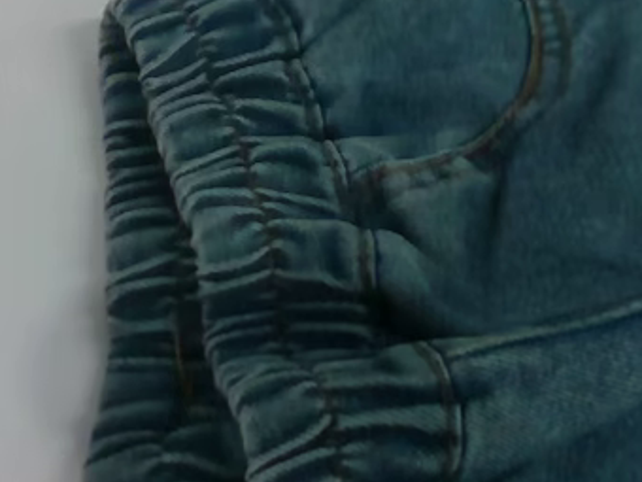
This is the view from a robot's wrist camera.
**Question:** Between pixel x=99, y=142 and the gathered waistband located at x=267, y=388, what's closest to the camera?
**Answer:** gathered waistband located at x=267, y=388

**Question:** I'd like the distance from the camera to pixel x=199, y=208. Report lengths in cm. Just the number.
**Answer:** 26.9

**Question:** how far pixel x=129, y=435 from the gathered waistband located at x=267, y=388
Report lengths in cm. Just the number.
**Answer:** 3.6

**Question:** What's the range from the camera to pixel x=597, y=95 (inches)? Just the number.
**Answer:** 12.5

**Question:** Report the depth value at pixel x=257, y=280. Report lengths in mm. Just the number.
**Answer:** 265

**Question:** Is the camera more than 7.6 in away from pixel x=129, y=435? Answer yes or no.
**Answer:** Yes.

